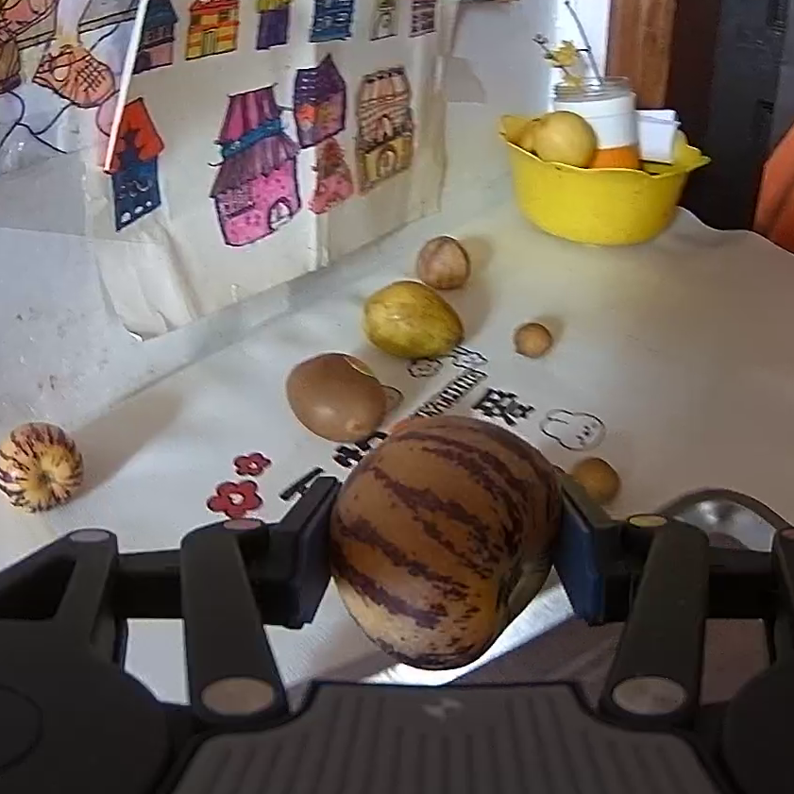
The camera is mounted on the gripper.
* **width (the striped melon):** 1.8 in
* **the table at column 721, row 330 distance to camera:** 22.2 in
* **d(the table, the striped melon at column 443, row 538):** 20.0 in
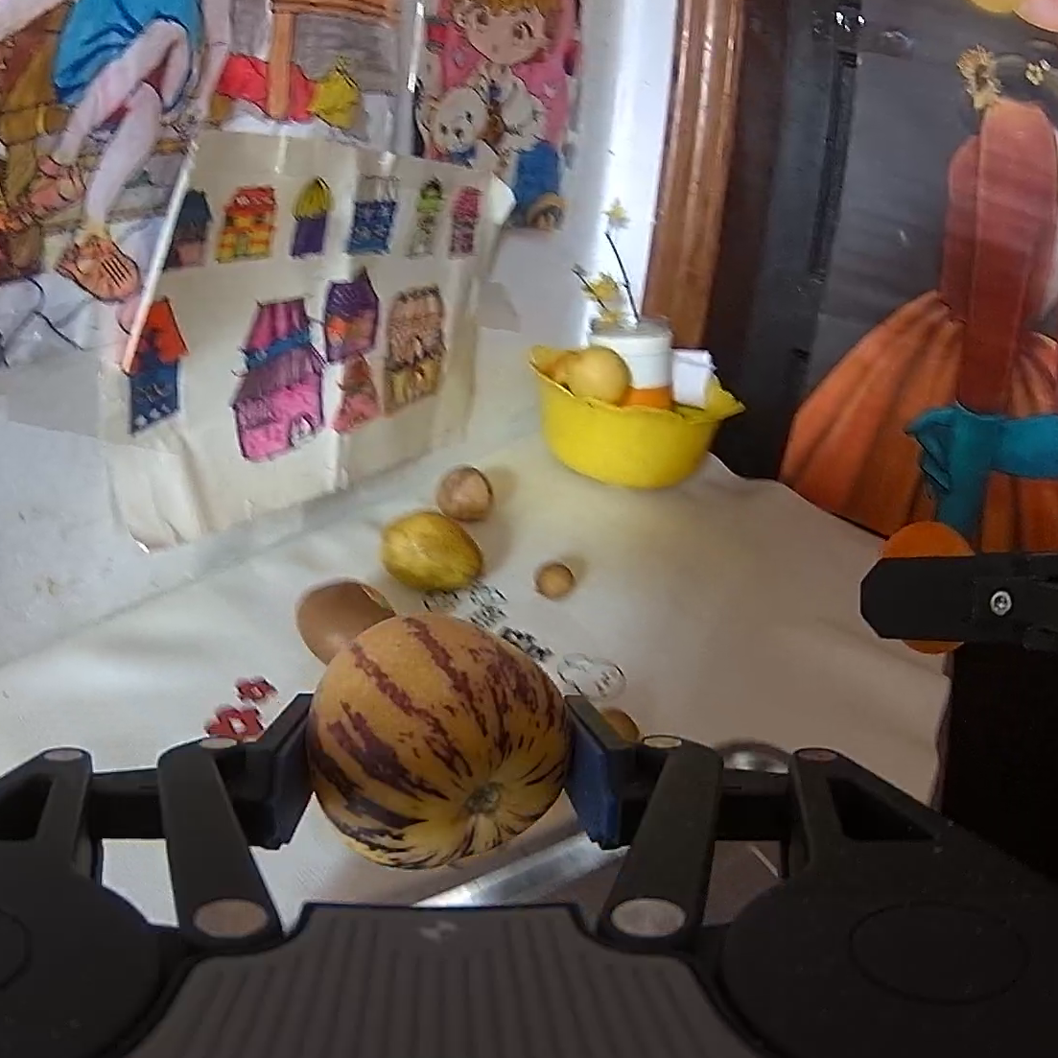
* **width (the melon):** 1.8 in
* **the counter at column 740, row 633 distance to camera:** 19.2 in
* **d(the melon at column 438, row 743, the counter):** 17.2 in
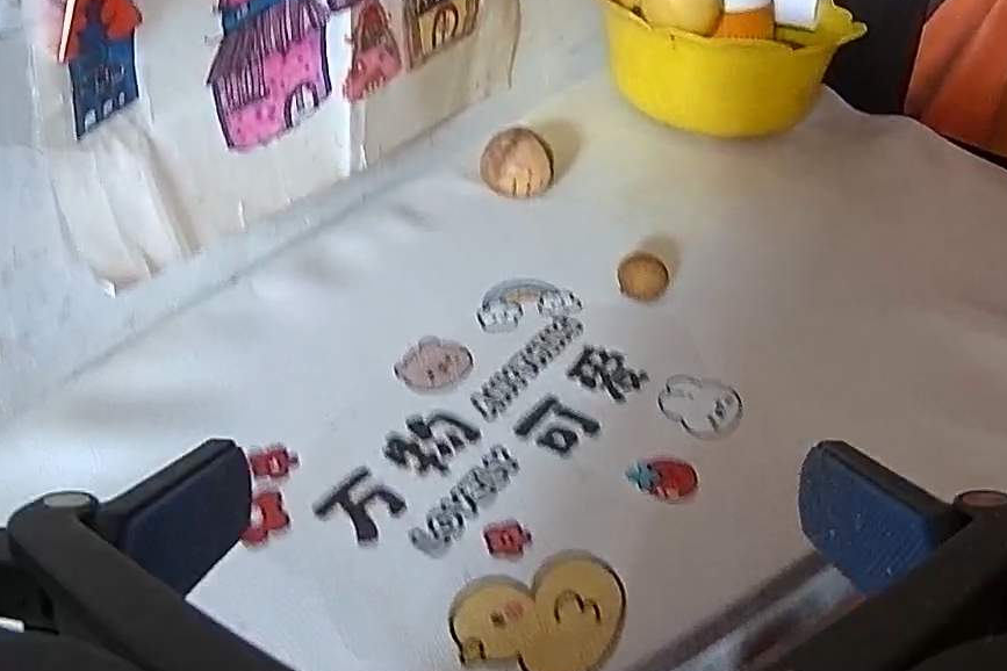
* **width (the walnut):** 1.9 in
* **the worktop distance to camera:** 21.5 in
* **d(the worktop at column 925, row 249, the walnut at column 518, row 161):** 11.1 in
